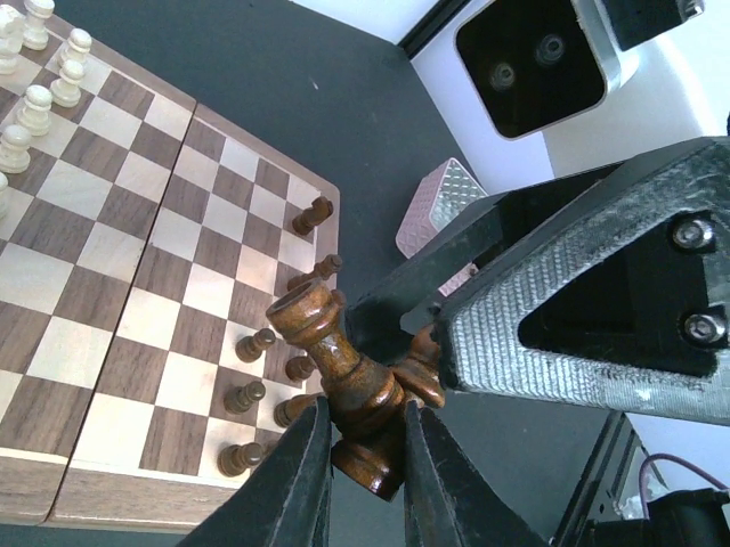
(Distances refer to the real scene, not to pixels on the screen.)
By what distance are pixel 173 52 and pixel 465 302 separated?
41.1 cm

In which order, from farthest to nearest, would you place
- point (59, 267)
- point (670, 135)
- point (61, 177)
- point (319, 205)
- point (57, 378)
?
1. point (319, 205)
2. point (61, 177)
3. point (59, 267)
4. point (57, 378)
5. point (670, 135)

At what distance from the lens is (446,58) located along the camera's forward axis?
806mm

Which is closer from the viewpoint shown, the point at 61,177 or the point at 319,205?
the point at 61,177

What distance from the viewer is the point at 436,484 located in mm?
61

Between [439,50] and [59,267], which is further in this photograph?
[439,50]

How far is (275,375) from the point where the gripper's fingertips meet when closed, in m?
0.201

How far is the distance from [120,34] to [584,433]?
684mm

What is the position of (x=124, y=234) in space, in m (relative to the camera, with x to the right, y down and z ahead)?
(-0.141, -0.025, 0.259)

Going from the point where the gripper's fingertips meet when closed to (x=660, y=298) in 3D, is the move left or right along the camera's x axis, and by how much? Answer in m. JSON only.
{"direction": "right", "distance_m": 0.065}

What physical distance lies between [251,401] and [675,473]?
29.71 inches

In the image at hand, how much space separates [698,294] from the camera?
91 mm

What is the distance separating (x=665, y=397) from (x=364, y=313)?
0.066 metres

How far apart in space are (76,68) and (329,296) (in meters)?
0.265

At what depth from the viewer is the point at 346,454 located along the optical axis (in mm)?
89

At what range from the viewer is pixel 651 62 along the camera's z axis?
126mm

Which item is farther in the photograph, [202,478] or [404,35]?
[404,35]

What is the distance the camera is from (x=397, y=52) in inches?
30.29

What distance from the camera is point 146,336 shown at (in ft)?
0.791

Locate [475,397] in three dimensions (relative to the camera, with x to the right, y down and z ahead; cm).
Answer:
(11.3, 12.6, 46.6)

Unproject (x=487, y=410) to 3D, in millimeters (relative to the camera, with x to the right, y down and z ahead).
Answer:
(127, 141, 469)

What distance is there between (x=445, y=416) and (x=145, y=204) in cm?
31.0

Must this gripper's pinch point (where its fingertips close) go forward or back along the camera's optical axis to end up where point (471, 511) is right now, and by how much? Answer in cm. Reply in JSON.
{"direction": "back", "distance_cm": 4.1}

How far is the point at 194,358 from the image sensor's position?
25.4 centimetres

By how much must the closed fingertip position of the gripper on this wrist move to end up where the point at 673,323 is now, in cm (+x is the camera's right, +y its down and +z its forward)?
(6.8, -2.3, 0.3)

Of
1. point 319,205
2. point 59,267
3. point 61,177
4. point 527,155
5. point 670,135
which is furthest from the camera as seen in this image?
point 527,155

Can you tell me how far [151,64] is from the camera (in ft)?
1.206
